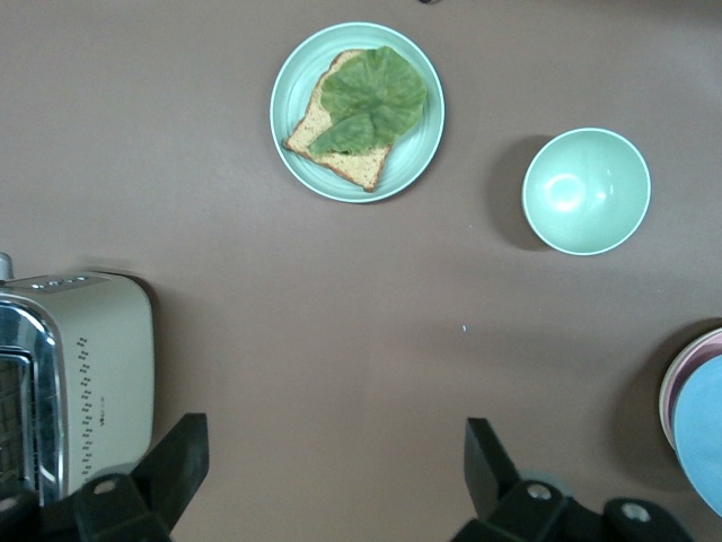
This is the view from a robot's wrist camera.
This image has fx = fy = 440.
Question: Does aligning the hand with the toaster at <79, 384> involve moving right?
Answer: no

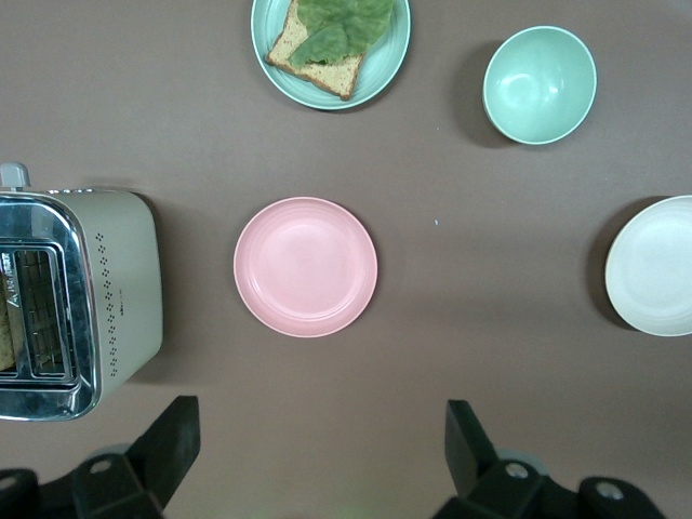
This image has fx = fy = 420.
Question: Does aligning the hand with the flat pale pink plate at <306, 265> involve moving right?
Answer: no

